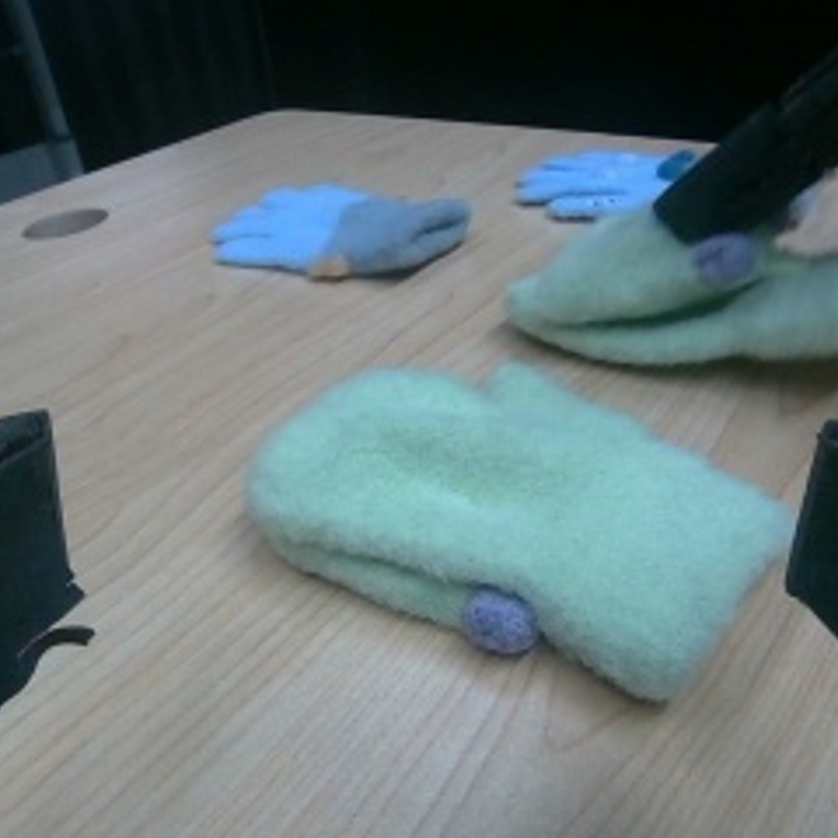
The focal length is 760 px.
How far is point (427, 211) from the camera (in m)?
0.328
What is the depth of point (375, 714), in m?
0.150
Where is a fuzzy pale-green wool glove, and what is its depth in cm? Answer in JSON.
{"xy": [494, 504], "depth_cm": 17.1}
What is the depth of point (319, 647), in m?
0.165
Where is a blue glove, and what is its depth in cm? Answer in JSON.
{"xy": [326, 232], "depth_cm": 34.8}
